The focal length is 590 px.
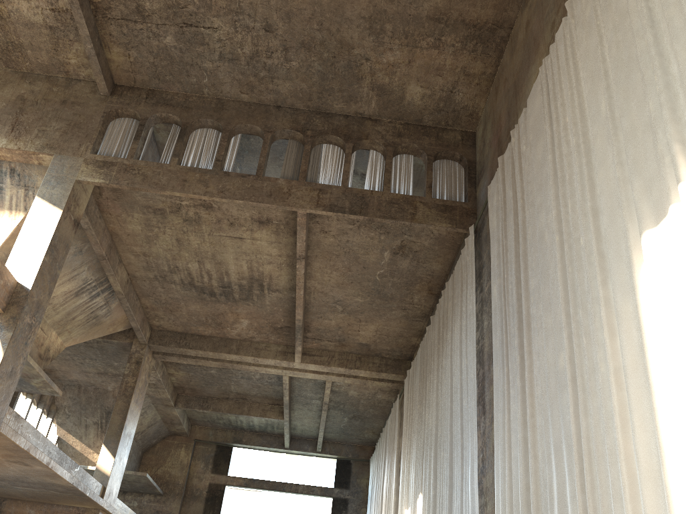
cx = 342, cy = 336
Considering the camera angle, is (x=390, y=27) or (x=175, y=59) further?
(x=175, y=59)

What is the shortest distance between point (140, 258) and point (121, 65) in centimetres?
450

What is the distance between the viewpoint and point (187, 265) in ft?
48.9

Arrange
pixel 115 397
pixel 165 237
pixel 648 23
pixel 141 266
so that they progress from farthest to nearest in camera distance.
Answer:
pixel 115 397 > pixel 141 266 > pixel 165 237 > pixel 648 23

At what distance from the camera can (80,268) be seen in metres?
14.6

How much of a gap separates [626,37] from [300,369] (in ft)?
46.6

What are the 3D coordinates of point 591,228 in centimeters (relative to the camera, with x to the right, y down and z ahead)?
(249, -108, 588)

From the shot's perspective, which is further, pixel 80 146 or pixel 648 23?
pixel 80 146

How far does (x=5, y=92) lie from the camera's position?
12.5m

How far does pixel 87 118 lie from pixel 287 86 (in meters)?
4.24

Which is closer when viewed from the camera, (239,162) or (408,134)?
(408,134)

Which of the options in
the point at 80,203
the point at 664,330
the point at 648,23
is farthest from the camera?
the point at 80,203

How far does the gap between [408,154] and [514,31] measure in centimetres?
322

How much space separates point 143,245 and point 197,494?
46.7 feet

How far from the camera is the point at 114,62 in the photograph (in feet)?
40.6

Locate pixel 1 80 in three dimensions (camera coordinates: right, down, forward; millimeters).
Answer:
(-7331, -5491, 12621)

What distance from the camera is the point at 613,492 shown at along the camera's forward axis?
4877mm

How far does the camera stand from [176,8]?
11.2 metres

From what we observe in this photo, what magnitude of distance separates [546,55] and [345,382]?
480 inches

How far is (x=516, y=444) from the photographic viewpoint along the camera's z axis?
7438 millimetres

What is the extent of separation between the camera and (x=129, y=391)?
1725 cm

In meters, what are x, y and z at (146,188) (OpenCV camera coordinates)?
(-3.87, -2.92, 11.58)

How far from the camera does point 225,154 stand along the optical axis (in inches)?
486
